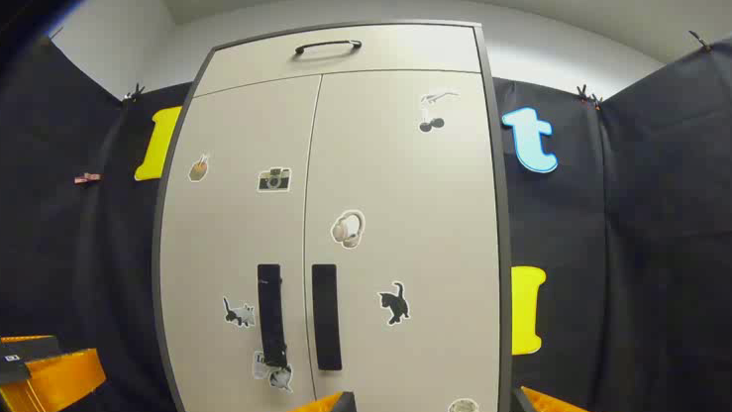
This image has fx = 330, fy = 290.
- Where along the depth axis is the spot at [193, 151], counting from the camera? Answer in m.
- 0.464 m
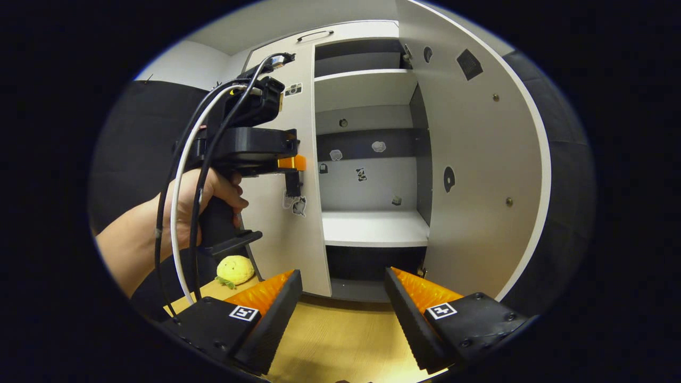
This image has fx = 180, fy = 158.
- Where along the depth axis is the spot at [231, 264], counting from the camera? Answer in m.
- 0.478 m
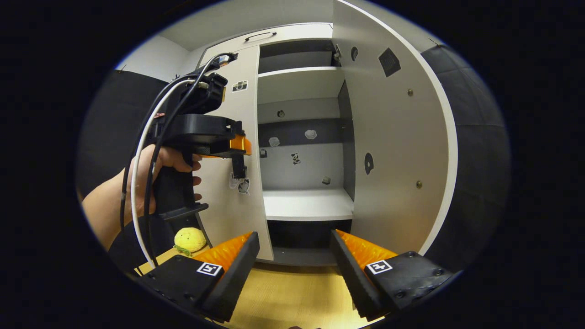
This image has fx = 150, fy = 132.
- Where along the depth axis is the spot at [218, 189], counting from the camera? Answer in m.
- 0.322 m
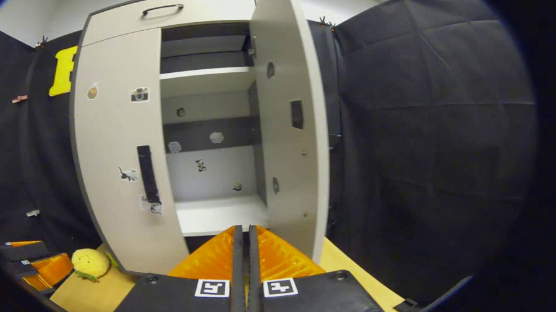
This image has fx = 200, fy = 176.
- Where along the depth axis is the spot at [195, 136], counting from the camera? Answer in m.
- 0.706 m
